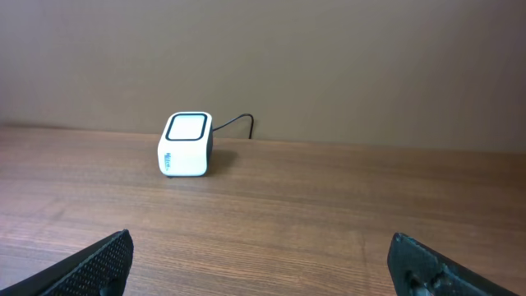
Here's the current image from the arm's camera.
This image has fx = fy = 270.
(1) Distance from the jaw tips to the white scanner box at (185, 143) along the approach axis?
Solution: 368 mm
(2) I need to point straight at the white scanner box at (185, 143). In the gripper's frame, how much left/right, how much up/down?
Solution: left by 138 mm, then down by 122 mm
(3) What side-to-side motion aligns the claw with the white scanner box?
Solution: left by 138 mm
